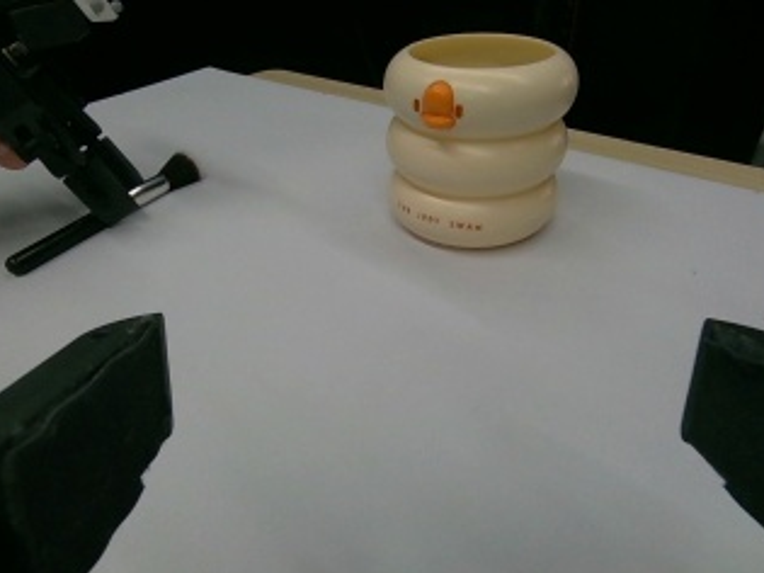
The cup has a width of 0.096 m.
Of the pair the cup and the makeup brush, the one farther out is the makeup brush.
